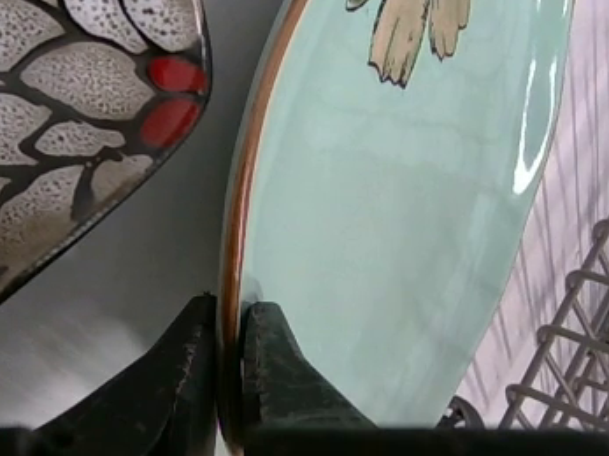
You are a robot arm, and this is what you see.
**Checking: how far is the surface at (169, 260) from my camera right now?**
6.0 in

**Next, the distance between the surface at (34, 188) and the surface at (188, 242).**
2.4 in

**Does the surface at (188, 242) or the surface at (34, 188) sit farther from the camera?**
the surface at (188, 242)

